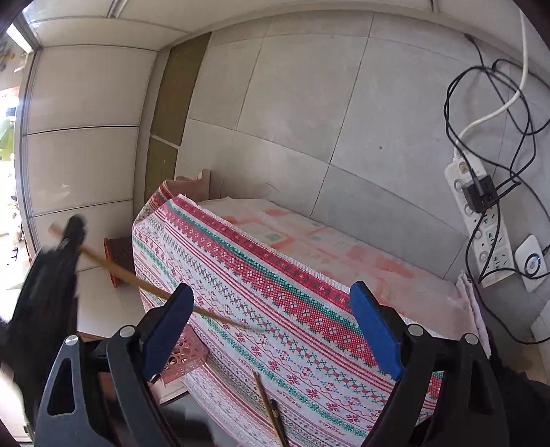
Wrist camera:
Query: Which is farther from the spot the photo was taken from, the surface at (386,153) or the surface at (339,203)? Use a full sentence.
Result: Comparing the surface at (386,153) with the surface at (339,203), the object at greater depth is the surface at (339,203).
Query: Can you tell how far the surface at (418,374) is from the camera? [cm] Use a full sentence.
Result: Looking through the camera, the surface at (418,374) is about 4.6 cm away.
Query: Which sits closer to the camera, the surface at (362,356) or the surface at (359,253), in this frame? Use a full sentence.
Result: Between the surface at (362,356) and the surface at (359,253), the lens is nearest to the surface at (362,356).
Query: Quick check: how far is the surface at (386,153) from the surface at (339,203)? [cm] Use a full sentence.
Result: The straight-line distance between the surface at (386,153) and the surface at (339,203) is 13.4 cm.
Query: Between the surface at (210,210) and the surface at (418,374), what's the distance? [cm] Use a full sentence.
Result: The Euclidean distance from the surface at (210,210) to the surface at (418,374) measures 31.7 cm.
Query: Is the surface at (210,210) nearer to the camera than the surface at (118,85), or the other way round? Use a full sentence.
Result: In this photo, of the surface at (118,85) and the surface at (210,210), the one closer to the camera is the surface at (210,210).
